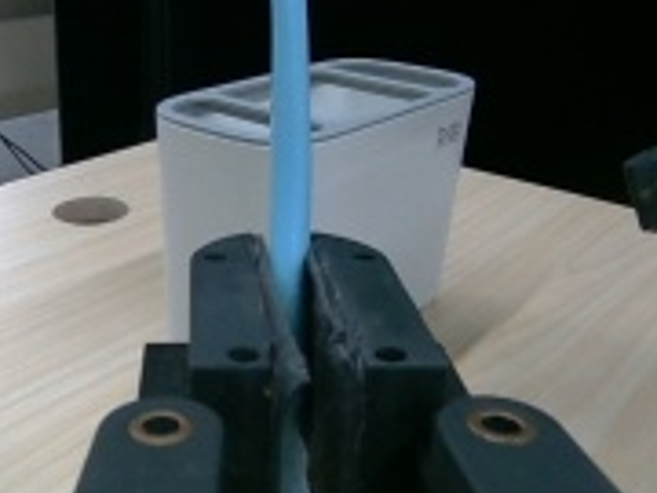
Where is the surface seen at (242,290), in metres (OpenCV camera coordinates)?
(-0.010, 0.005, 0.091)

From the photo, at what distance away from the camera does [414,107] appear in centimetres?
32.5

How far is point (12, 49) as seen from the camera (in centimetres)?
165.0

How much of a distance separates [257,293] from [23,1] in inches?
69.23

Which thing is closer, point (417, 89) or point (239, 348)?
point (239, 348)

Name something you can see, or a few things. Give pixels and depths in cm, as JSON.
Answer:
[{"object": "toothbrush", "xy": [286, 82], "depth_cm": 10.0}]

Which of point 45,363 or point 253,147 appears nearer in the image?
point 253,147

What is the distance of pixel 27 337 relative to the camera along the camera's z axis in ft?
1.147

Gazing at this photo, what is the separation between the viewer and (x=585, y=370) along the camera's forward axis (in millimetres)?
370

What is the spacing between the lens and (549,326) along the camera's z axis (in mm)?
405

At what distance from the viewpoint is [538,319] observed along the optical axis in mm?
411

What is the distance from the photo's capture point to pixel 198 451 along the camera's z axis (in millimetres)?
66

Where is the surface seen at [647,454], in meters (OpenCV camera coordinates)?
(0.119, 0.079, 0.319)

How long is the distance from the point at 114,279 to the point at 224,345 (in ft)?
1.134

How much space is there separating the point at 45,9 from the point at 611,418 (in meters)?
1.645

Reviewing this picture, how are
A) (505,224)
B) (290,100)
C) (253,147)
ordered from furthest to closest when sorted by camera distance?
(505,224) > (253,147) > (290,100)

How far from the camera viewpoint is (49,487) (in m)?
0.264

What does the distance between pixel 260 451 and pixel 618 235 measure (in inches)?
18.88
